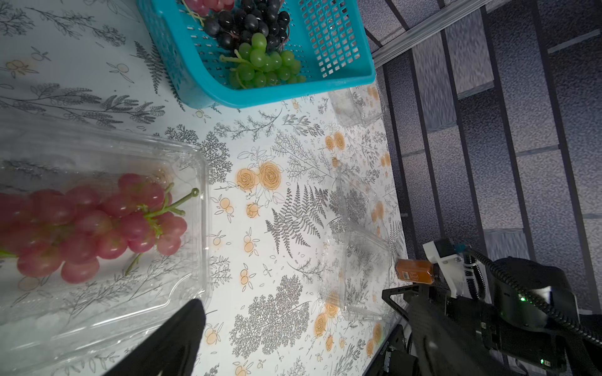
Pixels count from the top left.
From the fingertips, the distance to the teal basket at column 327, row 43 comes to forty-four centimetres.
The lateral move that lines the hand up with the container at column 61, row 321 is eighteen centimetres to the left.
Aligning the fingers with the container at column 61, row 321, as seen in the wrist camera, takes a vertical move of six centimetres down.
